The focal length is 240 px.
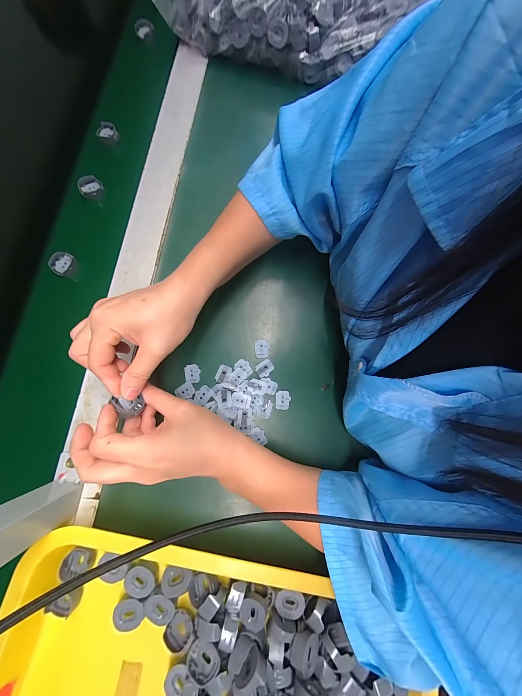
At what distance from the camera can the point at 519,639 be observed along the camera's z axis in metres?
0.13

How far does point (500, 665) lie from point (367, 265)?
0.26m

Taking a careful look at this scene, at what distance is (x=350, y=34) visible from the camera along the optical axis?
1.086ft

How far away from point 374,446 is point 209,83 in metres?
0.53

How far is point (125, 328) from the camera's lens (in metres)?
0.20

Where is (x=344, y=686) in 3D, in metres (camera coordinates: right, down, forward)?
(0.075, 0.304, 0.216)

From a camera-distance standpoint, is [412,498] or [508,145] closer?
[508,145]

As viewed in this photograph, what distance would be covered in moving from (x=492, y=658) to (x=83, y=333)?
0.34 m

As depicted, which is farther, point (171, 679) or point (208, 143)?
point (208, 143)

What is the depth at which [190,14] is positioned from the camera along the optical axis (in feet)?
1.16

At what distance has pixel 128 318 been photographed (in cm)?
19.3

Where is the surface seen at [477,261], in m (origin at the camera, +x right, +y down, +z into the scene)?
(0.134, -0.053, 0.150)

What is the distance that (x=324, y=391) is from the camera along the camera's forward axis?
295 mm

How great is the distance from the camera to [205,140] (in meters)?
0.35

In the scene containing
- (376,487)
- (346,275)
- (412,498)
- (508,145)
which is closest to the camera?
(508,145)

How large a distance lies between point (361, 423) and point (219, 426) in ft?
0.47

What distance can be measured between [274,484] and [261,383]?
10.5 centimetres

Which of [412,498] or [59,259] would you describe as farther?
[59,259]

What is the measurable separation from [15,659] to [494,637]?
36.0 centimetres

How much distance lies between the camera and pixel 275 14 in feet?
1.07

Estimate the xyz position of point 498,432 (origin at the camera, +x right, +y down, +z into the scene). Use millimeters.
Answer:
(137, 50, 140)

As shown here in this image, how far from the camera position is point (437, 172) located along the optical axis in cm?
14.6

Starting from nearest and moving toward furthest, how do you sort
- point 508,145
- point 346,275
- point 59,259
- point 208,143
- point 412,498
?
point 508,145 → point 412,498 → point 346,275 → point 59,259 → point 208,143
